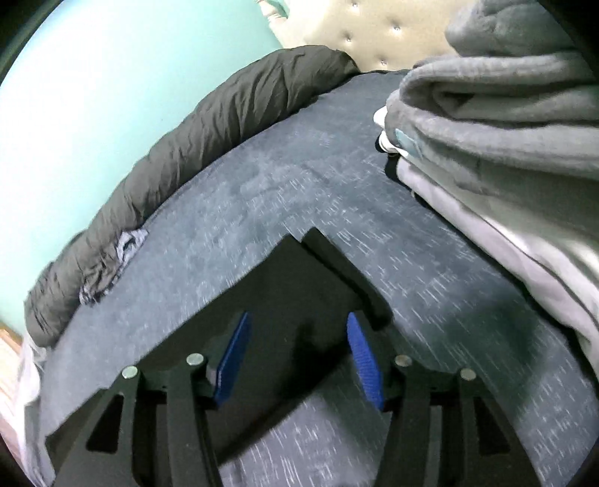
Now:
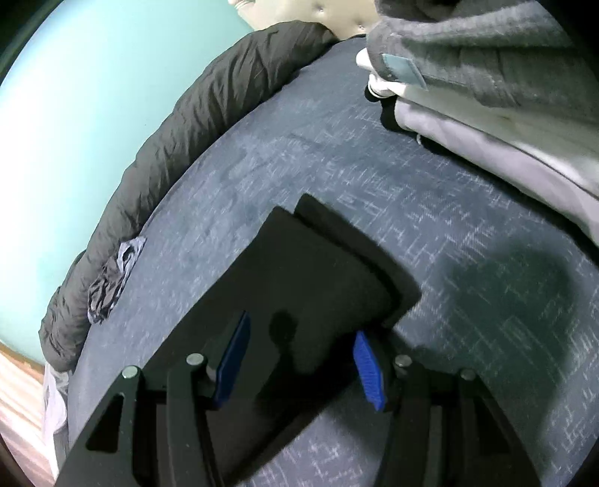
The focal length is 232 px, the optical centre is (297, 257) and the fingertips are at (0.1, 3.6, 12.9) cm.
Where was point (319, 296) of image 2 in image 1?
[315, 309]
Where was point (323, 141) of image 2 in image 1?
[331, 178]
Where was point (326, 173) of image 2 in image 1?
[330, 209]
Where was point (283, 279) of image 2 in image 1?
[286, 293]
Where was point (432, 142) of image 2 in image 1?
[422, 199]
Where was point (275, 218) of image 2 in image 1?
[285, 245]
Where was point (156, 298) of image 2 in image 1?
[158, 292]
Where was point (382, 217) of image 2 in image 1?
[370, 255]
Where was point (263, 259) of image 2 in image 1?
[270, 274]
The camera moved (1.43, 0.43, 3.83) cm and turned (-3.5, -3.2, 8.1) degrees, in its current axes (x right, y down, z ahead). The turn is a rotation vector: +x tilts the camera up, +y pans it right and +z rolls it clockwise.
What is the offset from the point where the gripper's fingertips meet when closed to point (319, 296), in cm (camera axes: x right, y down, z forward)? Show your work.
In image 1: (315, 309)
Lens distortion: small
Corrected for the turn = (315, 309) rotated by (3.5, 3.2, -8.1) degrees = (334, 291)
Disparity in x = 334 - 319 = 15 px
Pixels from centre = 334 - 297 = 37 px
Depth = (focal length × move right - pixels from centre × move ahead) / disparity = (232 × 1.43 - 37 × 3.83) / 15 = (331.76 - 141.71) / 15 = 190.05 / 15 = 12.7 cm
Right of the camera = (x - centre x) × depth / focal length = (319 - 297) × 12.7 / 232 = 1.2 cm
Down from the camera = (y - centre y) × depth / focal length = (296 - 257) × 12.7 / 232 = 2.1 cm
Offset = (right, down, depth) - fingertips = (1.2, 2.1, 12.7) - (0.1, 3.6, 12.9) = (1.1, -1.5, -0.2) cm
Would the fingertips close on that exact spot? maybe
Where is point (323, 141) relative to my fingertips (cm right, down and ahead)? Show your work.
In image 1: (331, 178)
Lens distortion: too large to triangulate
Depth by eye ≈ 23.2 cm
Right of the camera ≈ 2.8 cm
Down from the camera ≈ -12.8 cm
Offset = (right, down, depth) - fingertips = (2.8, -12.8, 23.2) - (0.1, 3.6, 12.9) = (2.7, -16.4, 10.3) cm
Would the fingertips close on that exact spot? no
